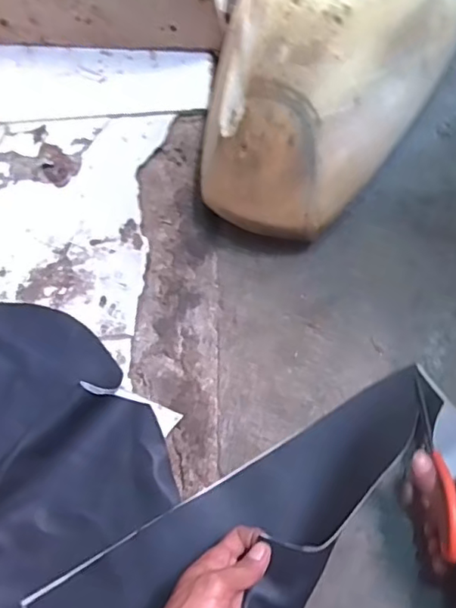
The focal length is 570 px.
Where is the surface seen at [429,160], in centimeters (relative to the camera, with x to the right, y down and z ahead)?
(24.4, -17.0, 66.8)

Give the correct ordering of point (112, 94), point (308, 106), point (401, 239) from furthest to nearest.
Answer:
1. point (112, 94)
2. point (401, 239)
3. point (308, 106)

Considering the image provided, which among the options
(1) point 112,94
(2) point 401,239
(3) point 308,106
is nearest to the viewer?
(3) point 308,106

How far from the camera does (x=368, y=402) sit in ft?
1.898

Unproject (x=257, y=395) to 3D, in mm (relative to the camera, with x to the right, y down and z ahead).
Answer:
(35, 101, 615)

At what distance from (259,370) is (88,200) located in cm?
29.4

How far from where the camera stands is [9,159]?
30.54 inches

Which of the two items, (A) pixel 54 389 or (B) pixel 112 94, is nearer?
(A) pixel 54 389

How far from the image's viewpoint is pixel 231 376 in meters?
0.631

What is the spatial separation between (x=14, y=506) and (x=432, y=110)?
0.644m

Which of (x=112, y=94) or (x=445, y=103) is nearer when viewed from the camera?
(x=445, y=103)

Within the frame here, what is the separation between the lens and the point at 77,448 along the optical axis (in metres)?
0.599

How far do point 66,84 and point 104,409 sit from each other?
1.440 ft

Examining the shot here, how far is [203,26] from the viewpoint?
76.0 cm

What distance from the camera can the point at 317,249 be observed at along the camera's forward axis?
2.188 feet

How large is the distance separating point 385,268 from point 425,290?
0.173 feet

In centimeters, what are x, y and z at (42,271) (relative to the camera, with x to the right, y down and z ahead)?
(-20.4, -3.2, 70.8)

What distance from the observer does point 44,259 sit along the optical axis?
2.344 feet

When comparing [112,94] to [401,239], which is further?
[112,94]

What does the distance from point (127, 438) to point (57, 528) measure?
0.110 metres

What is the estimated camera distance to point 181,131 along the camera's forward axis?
29.69 inches

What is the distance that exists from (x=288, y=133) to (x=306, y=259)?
0.481ft

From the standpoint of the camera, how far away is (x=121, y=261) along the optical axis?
694 millimetres
